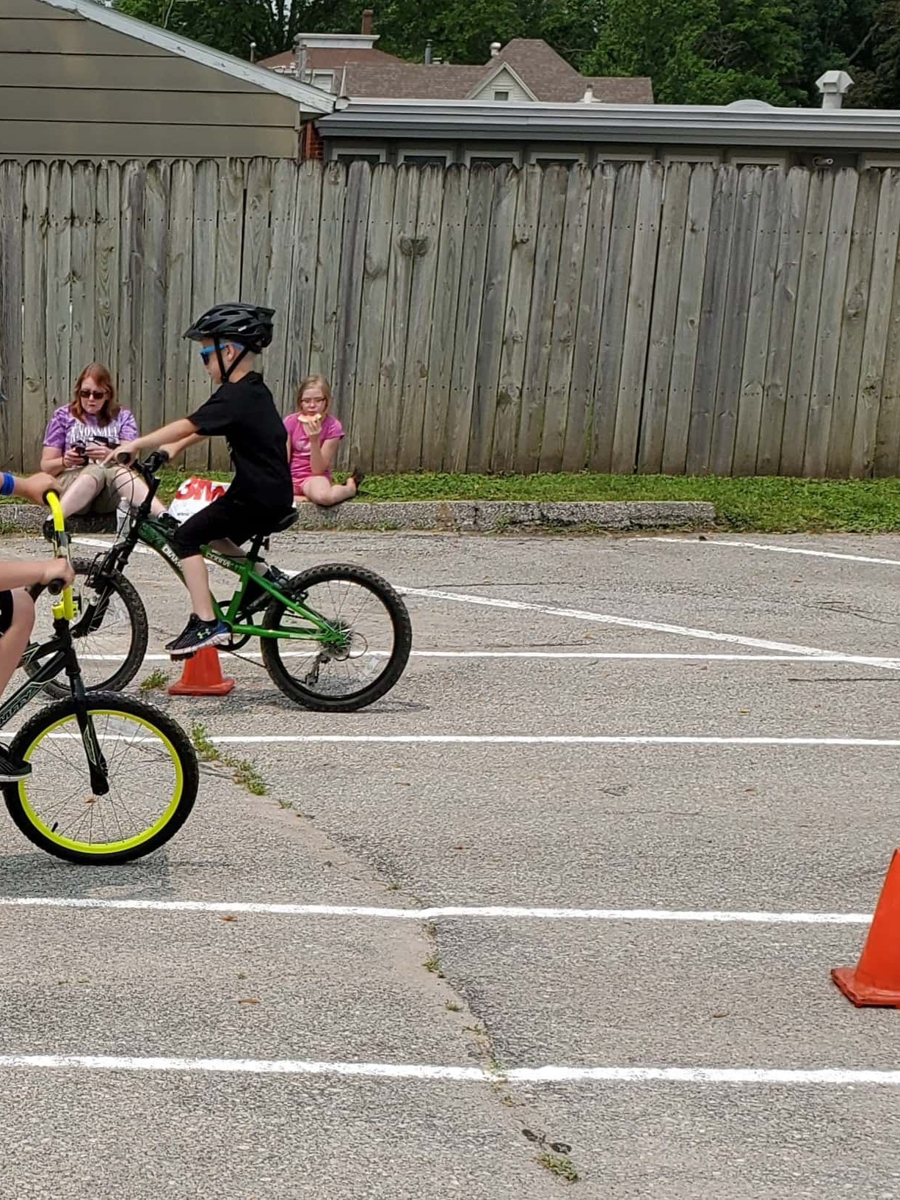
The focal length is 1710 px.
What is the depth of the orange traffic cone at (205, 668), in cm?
827.3
